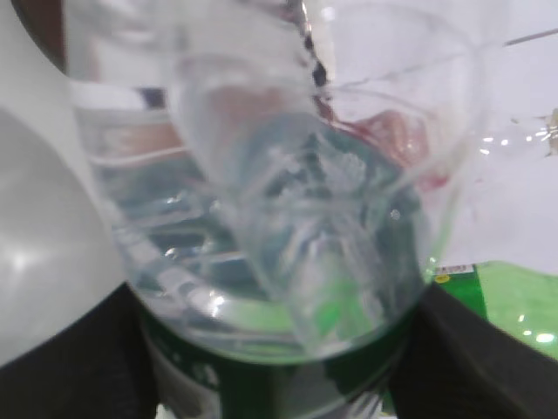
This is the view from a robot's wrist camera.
Operator: In this picture, how far from the camera is point [506, 353]?
Robot: about 72mm
Operator: Relative to the camera, is point [459, 383] nearer than point [150, 317]?
Robot: yes
Operator: What's the camera depth reading for point [405, 329]?
Robot: about 95mm
Operator: What's the range from the camera to point [454, 300]?
Robot: about 92mm
Operator: Which one is more in the foreground, point [114, 306] or point [78, 381]?
Robot: point [78, 381]
